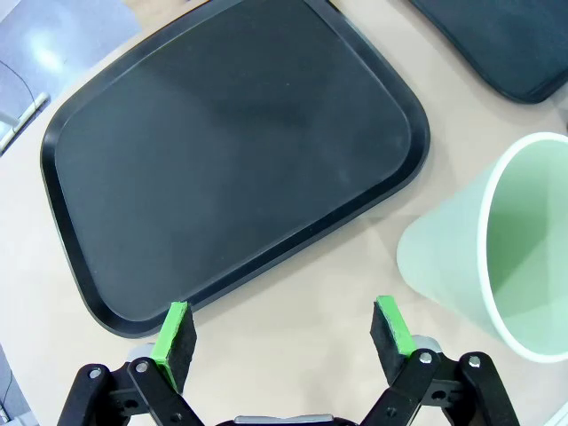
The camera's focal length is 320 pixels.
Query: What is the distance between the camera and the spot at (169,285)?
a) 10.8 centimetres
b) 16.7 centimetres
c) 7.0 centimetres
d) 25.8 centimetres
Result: d) 25.8 centimetres
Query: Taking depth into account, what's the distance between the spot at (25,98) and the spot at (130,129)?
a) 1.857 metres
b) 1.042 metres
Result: a) 1.857 metres
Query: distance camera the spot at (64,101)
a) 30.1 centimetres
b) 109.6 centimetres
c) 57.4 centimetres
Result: a) 30.1 centimetres
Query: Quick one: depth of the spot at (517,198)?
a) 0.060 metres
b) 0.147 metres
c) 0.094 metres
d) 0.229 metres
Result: b) 0.147 metres
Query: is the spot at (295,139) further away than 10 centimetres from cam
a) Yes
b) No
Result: a) Yes
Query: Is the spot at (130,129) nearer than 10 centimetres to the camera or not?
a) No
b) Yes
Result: a) No
